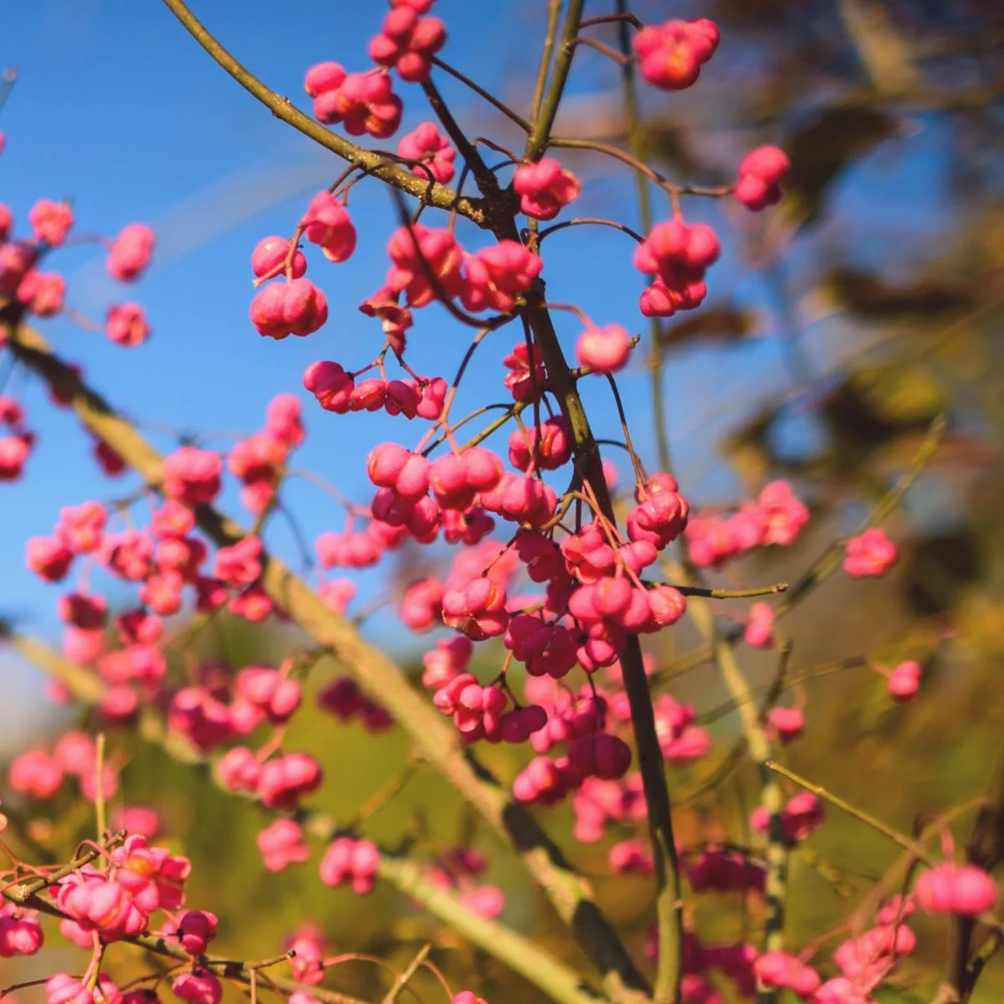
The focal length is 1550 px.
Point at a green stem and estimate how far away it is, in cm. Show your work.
Location: (868, 521)
Opposite edges: (780, 616), (943, 415)
Span in pixels = sqrt((943 - 780)^2 + (616 - 415)^2) = 259 px
Actual span ≈ 5.7 cm
Distance from the camera = focal length * actual span / span in pixels = 1550 * 5.7 / 259 = 34.1 cm
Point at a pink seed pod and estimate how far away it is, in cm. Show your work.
Location: (674, 51)
Opposite edges: (639, 67), (719, 31)
Span in pixels = sqrt((719 - 639)^2 + (67 - 31)^2) = 88 px
Actual span ≈ 1.3 cm
Distance from the camera = focal length * actual span / span in pixels = 1550 * 1.3 / 88 = 22.9 cm
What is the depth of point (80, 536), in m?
0.415
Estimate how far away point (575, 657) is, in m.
0.264
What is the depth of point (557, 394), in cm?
24.8
